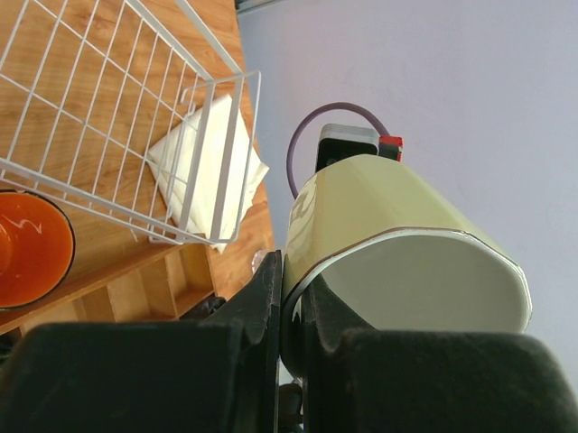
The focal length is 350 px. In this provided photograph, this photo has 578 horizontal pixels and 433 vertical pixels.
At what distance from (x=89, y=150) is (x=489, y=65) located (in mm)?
665

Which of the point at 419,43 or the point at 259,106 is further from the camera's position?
the point at 259,106

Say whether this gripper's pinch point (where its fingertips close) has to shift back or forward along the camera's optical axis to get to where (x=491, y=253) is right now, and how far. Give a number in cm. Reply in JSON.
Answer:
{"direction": "back", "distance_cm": 3.6}

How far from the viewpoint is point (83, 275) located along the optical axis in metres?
0.386

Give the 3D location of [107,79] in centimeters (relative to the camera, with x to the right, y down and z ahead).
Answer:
(-23.2, -17.3, 43.1)

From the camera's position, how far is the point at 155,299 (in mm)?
455

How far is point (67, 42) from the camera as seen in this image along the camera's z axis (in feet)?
1.270

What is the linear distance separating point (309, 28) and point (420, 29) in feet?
0.735

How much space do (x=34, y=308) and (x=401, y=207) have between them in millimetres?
324

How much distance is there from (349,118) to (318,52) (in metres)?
0.153

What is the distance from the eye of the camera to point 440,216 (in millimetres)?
116

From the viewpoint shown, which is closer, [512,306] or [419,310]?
[512,306]

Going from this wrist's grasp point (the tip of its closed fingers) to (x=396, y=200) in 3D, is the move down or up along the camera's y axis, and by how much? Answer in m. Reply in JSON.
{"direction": "up", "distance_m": 0.025}

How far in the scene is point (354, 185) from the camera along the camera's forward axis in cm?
14.5

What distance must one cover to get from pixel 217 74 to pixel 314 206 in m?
0.586

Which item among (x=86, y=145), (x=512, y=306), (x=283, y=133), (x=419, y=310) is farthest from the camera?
(x=283, y=133)

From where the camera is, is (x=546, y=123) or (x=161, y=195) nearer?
(x=161, y=195)

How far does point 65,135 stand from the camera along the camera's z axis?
38.0 cm

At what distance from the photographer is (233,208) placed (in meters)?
0.645

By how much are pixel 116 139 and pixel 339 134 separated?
0.322 metres

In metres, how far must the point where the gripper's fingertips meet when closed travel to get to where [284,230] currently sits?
0.723

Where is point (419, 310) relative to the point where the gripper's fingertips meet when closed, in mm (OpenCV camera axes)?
(54, 21, 2)

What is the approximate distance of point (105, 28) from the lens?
432mm

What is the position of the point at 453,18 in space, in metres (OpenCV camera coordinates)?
(0.291, -0.368, 0.637)

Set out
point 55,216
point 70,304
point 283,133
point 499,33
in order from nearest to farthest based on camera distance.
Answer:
point 55,216 → point 70,304 → point 499,33 → point 283,133

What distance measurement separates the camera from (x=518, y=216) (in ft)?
2.221

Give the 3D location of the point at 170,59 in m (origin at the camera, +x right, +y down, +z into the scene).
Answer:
(-0.189, -0.244, 0.533)
